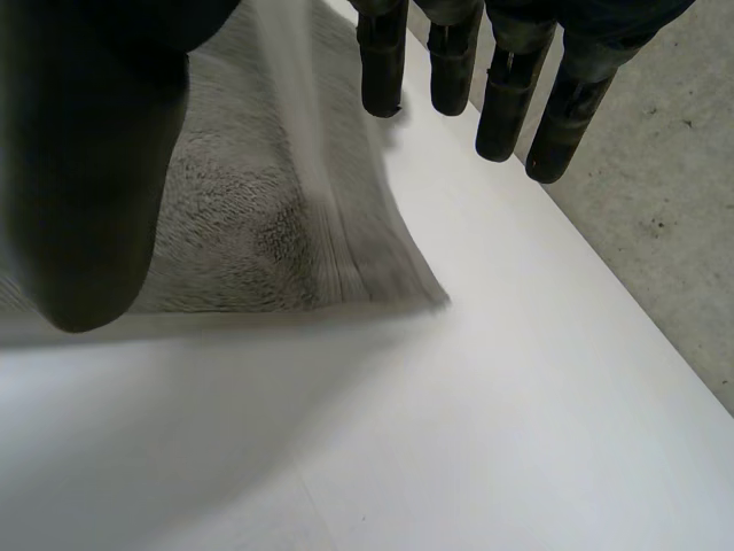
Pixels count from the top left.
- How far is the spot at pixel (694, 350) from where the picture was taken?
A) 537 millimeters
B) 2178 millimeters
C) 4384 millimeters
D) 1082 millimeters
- A) 537 millimeters
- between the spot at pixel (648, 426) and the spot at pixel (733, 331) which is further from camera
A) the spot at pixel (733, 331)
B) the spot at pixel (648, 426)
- A) the spot at pixel (733, 331)
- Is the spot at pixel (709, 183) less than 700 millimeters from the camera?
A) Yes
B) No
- A) Yes
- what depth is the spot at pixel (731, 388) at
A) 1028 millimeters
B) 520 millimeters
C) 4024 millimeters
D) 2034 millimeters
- B) 520 millimeters
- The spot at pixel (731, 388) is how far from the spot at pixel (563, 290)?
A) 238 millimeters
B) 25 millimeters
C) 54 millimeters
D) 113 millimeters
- A) 238 millimeters
